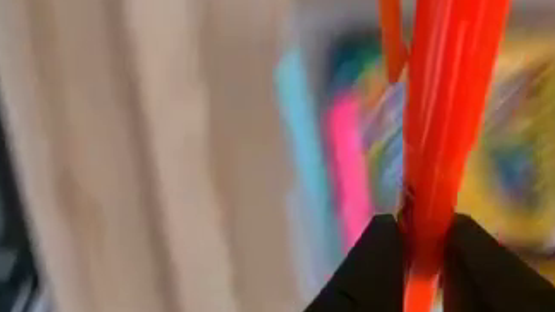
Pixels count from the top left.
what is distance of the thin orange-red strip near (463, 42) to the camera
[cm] 7.4
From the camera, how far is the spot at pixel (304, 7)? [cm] 25.2
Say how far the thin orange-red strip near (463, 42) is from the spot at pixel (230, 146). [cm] 22.1
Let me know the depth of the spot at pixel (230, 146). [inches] 11.4
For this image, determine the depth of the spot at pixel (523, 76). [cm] 22.0
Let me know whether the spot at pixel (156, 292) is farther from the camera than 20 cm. yes
